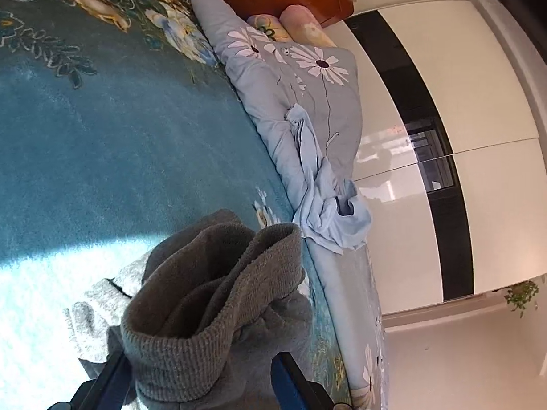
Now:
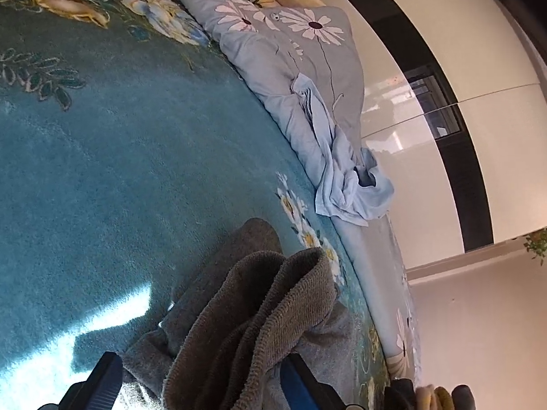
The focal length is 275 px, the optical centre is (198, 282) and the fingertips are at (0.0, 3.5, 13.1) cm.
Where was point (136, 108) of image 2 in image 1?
[135, 102]
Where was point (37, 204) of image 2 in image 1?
[34, 151]
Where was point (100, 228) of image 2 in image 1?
[81, 184]
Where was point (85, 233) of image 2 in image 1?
[68, 184]
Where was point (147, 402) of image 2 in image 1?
[95, 332]
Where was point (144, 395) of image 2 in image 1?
[94, 325]
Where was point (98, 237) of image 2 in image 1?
[77, 190]
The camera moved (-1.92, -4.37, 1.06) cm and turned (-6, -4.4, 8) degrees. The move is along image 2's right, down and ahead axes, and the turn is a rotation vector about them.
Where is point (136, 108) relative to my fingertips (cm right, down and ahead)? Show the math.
In image 1: (135, 102)
Lens distortion: too large to triangulate
Depth by eye ≈ 21.2 cm
Right of the camera ≈ -5.8 cm
Down from the camera ≈ -16.1 cm
Offset = (right, down, depth) - fingertips = (-5.8, -16.1, 21.2) - (0.0, 3.5, 13.1) = (-5.8, -19.6, 8.1) cm
Between the fingers? no
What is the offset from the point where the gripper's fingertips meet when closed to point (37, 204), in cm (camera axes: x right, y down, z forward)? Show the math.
In image 1: (34, 151)
Lens distortion: too large to triangulate
Depth by eye ≈ 13.8 cm
Right of the camera ≈ -9.5 cm
Down from the camera ≈ -4.7 cm
Offset = (right, down, depth) - fingertips = (-9.5, -4.7, 13.8) - (0.0, 3.5, 13.1) = (-9.5, -8.2, 0.7) cm
Between the fingers? no
